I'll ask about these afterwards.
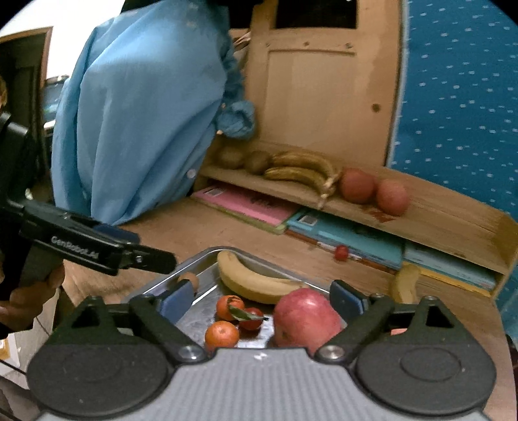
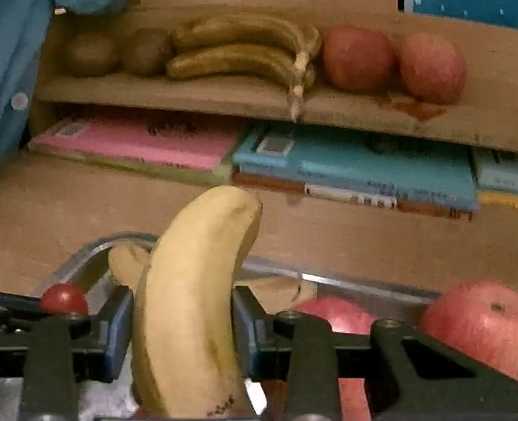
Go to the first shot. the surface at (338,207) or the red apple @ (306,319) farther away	surface at (338,207)
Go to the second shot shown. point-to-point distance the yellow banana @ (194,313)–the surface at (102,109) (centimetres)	42.7
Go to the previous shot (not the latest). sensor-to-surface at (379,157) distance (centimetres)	42.4
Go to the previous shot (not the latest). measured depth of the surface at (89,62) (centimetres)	33.6
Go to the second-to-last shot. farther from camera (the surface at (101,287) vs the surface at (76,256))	surface at (101,287)
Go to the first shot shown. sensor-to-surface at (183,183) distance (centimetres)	50.2
